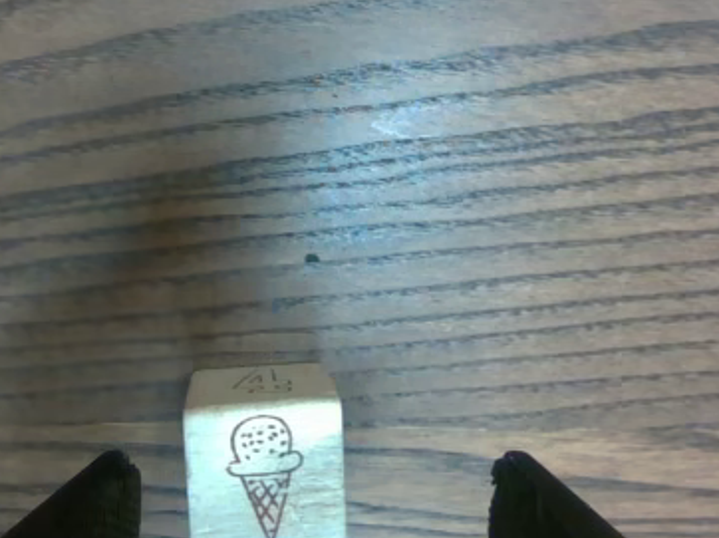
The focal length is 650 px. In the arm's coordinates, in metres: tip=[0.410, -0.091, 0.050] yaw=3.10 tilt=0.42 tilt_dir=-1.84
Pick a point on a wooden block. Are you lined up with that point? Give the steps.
Wooden block: pixel (261, 409)
Where the gripper would land: (286, 431)
Error right in the picture ≈ -0.005 m
Error up in the picture ≈ 0.005 m
Picture right, in the arm's axes = (cos(yaw), sin(yaw)) = (cos(3.10), sin(3.10)) = (-0.999, 0.042)
Picture up, in the arm's axes = (-sin(yaw), cos(yaw)) = (-0.042, -0.999)
Move = error right × picture right + error up × picture up = -0.005 × (-0.999, 0.042) + 0.005 × (-0.042, -0.999) = (0.005, -0.005) m
Goal = tip + move = (0.410, -0.091) + (0.005, -0.005) = (0.415, -0.096) m
Distance to move = √(0.005² + (-0.005)²) = 0.007 m
Lined up (within 0.02 m)? 0.007 < 0.02, so yes
